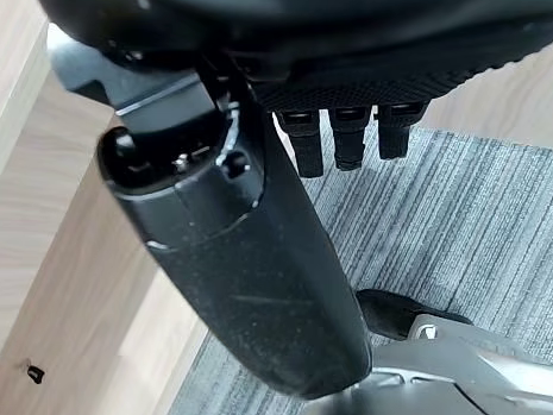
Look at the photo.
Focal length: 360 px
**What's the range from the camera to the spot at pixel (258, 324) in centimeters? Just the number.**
9.2

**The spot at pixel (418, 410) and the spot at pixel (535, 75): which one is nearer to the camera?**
spot at pixel (418, 410)

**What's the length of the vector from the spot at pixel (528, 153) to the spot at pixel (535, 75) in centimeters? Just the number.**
28.1

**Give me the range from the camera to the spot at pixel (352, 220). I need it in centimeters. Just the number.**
61.7

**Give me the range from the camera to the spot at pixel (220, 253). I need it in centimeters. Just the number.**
7.9

